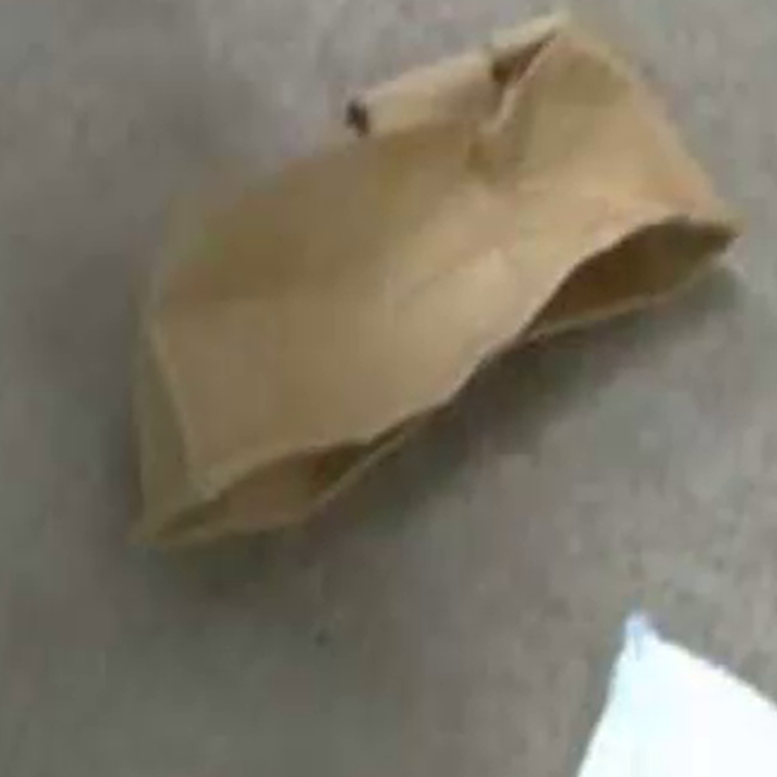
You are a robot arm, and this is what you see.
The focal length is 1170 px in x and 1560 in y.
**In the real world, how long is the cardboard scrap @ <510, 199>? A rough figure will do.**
About 0.18 m, I think.

